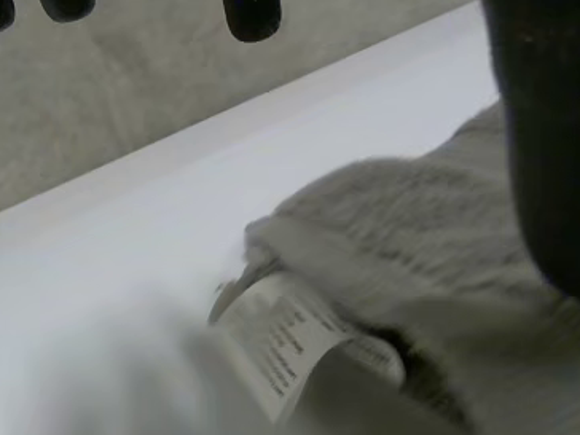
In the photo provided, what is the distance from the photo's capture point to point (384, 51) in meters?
0.70

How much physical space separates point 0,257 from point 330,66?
16.63 inches

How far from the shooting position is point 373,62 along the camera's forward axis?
2.187ft

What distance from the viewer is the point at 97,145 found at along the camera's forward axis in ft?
2.02

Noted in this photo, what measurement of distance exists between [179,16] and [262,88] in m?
0.12

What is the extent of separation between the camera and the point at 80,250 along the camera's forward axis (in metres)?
0.42

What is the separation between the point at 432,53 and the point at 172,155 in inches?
10.89

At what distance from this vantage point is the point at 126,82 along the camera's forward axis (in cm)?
61.8

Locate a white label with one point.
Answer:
(284, 344)

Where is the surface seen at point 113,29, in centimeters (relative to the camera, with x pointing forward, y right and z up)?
(60.2, -17.6, 18.8)

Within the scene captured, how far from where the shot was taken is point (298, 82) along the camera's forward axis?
2.262 ft

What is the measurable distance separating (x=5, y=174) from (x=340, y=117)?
0.32m

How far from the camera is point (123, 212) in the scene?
467mm

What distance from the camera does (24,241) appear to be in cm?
47.6

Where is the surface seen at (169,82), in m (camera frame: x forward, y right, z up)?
(0.641, -0.126, 0.142)
